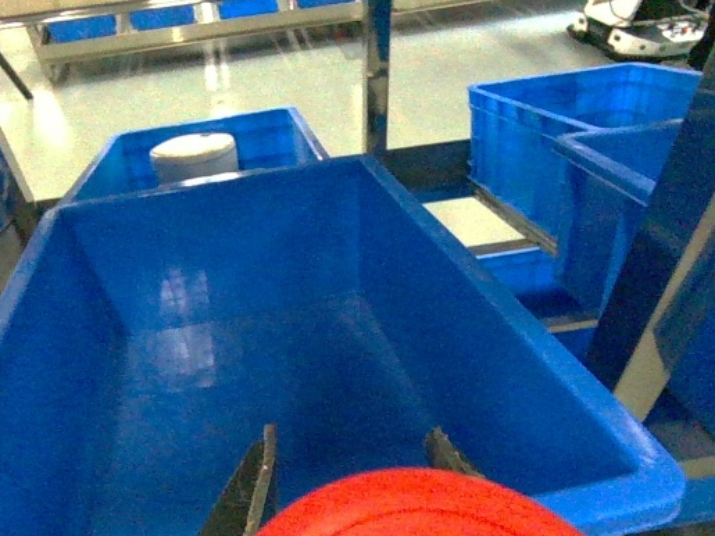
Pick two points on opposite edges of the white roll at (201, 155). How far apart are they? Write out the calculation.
Real size ~ 13.5 cm
Edges: (153, 165), (236, 148)
Apparent size = sqrt((236 - 153)**2 + (165 - 148)**2) = 85 px
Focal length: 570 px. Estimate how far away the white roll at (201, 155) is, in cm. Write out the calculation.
Depth = focal length * real size / apparent size = 570 * 13.5 / 85 = 90.5 cm
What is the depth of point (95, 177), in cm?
76.6
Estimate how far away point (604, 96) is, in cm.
100.9
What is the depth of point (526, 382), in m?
0.326
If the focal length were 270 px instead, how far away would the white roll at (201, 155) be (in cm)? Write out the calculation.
Depth = focal length * real size / apparent size = 270 * 13.5 / 85 = 42.9 cm
